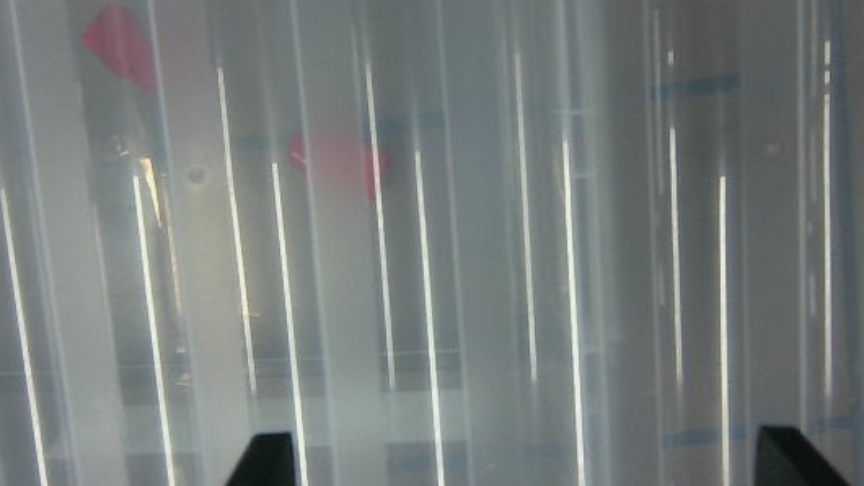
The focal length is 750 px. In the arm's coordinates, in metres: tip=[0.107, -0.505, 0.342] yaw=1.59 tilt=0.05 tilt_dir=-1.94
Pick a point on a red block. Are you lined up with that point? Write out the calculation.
Red block: at (114, 35)
Spot straight below the gripper: (511, 275)
Error right in the image ≈ -0.171 m
Error up in the image ≈ 0.108 m
Image right, in the arm's axes = (cos(yaw), sin(yaw)) = (cos(1.59), sin(1.59)) = (-0.019, 1.000)
Image up, in the arm's axes = (-sin(yaw), cos(yaw)) = (-1.000, -0.019)
Move = error right × image right + error up × image up = -0.171 × (-0.019, 1.000) + 0.108 × (-1.000, -0.019) = (-0.105, -0.173) m
New position = tip + move = (0.107, -0.505) + (-0.105, -0.173) = (0.002, -0.678) m
Length of the move = √((-0.105)² + (-0.173)²) = 0.202 m
Lined up (within 0.02 m)? 0.202 ≥ 0.02, so no
